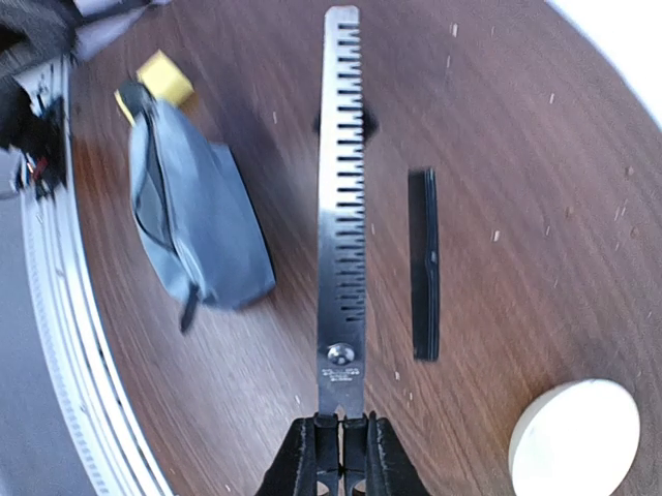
Query: If you stood in front of the camera, facing it, which way, left or right, would you turn your head to look straight at the yellow sponge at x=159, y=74?
Options: right | left
Result: right
Query: If the image were rotated by four quarter turns, would the yellow sponge sit on the right or left?
Options: left | right
Result: left
